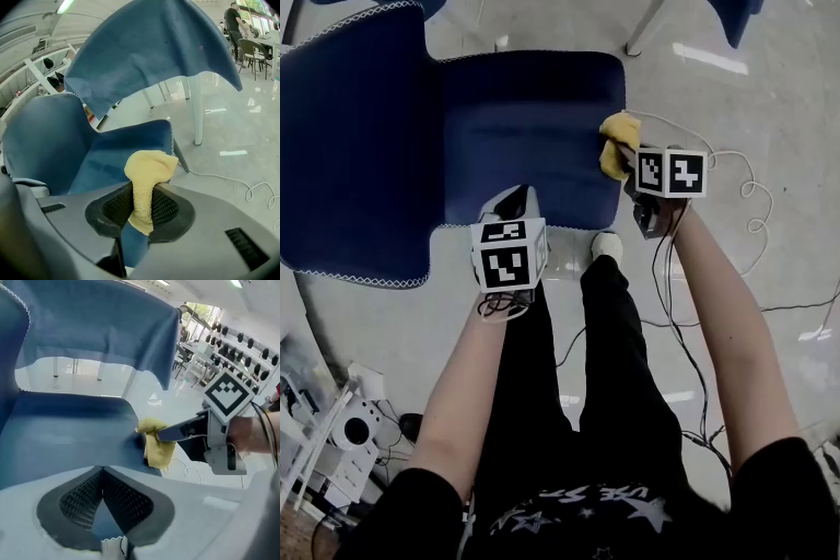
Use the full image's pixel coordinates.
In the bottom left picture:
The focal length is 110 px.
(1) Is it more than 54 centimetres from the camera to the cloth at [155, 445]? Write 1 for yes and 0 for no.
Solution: 0
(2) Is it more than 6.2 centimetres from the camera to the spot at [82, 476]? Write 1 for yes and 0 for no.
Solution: 1
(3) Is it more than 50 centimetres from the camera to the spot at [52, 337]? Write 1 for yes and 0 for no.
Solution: 0
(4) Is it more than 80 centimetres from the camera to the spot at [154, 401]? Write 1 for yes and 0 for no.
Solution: 1
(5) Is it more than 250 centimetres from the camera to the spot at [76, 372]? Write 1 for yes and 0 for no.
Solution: 0
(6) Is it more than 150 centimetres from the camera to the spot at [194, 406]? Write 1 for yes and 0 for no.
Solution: 1
